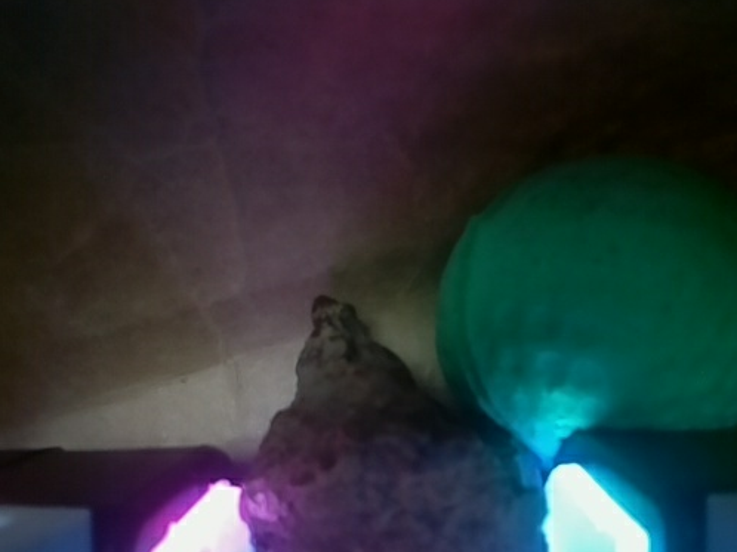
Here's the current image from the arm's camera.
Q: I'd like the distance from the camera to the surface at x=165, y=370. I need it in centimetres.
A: Approx. 7 centimetres
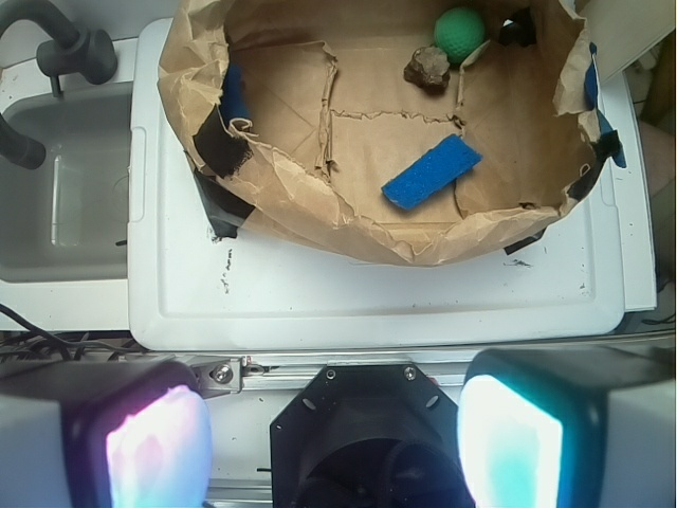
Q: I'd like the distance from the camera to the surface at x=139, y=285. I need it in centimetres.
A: Approx. 29 centimetres
